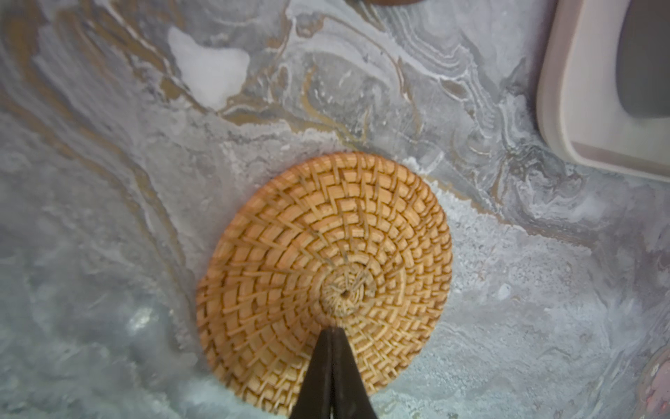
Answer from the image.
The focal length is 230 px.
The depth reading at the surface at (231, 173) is 77 millimeters.
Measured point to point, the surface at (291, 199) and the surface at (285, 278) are 27 millimeters apart.
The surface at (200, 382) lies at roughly 88 millimeters from the camera.
